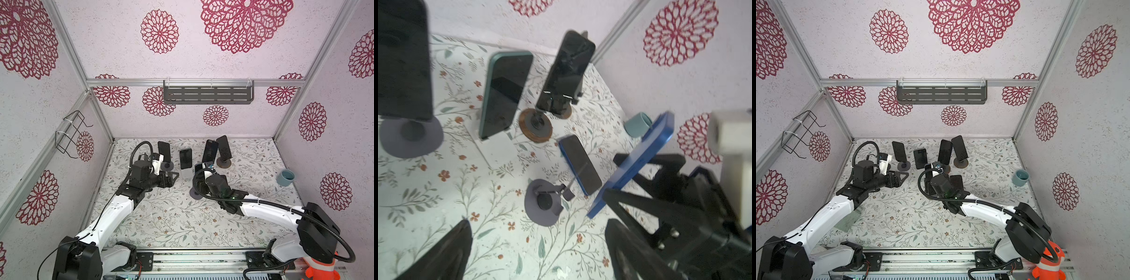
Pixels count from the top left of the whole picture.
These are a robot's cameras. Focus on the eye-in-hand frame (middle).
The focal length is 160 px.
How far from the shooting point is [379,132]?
19.7 cm

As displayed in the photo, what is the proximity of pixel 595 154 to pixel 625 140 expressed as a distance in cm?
20.7

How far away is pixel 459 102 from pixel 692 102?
76.7 centimetres

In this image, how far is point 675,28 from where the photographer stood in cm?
63.9

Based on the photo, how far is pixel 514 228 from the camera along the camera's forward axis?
0.852 ft

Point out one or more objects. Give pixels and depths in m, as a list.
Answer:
- empty grey round phone stand [543,206]: 0.302 m

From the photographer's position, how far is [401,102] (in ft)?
0.549

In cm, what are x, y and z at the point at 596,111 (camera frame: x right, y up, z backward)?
(11.2, 10.2, -61.0)

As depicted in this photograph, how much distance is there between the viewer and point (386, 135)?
0.200 m

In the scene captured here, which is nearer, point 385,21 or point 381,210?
point 385,21

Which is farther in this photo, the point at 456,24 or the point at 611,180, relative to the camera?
the point at 456,24

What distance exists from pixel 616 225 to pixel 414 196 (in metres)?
0.264

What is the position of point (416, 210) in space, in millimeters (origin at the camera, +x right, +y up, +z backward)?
(-206, -92, -190)

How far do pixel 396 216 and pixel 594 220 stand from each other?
0.352 m

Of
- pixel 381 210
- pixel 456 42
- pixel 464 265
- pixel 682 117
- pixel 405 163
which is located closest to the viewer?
pixel 464 265

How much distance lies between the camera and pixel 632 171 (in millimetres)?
163

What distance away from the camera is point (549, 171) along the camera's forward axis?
35.5 centimetres

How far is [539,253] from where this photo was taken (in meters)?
0.267
